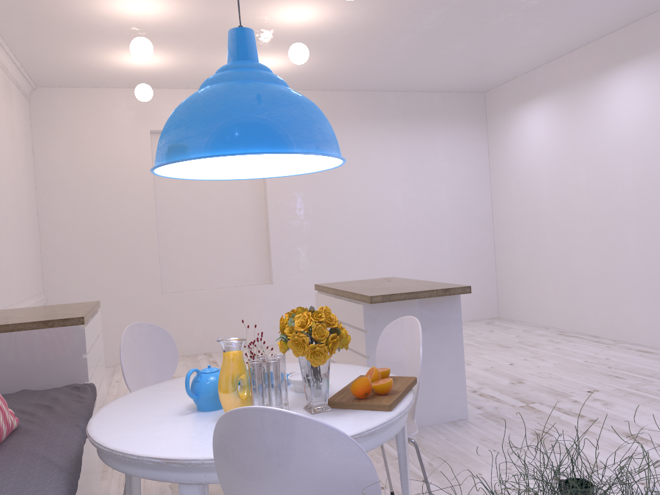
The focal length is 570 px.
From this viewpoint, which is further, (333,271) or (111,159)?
(333,271)

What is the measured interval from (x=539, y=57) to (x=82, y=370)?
17.3 ft

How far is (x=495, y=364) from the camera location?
16.2 feet

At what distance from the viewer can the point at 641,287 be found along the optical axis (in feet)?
17.2

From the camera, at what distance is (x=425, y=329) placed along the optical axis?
3.50 m

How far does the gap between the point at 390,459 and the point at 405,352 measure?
0.90m

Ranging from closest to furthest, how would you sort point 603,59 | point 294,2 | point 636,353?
point 294,2, point 636,353, point 603,59

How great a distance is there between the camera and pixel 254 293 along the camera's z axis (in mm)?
6508

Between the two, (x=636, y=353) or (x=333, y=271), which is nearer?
(x=636, y=353)

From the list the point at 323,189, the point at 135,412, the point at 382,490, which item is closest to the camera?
the point at 135,412

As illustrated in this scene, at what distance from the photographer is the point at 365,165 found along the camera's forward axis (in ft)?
22.7

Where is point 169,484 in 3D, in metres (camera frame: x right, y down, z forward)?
(-0.81, 1.20, 2.89)

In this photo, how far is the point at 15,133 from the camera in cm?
508

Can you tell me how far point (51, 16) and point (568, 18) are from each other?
416 centimetres

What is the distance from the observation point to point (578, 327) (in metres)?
6.07

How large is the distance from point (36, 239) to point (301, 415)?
535 centimetres

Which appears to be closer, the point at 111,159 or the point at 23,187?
the point at 23,187

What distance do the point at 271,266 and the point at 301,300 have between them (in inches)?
21.0

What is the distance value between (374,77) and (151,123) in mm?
2493

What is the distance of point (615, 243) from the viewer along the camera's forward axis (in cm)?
551

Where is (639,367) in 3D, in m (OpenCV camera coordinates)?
(2.44, 0.95, 4.51)

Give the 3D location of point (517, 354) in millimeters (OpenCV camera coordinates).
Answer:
(1732, 983, 5269)

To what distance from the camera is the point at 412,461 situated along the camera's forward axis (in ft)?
9.77
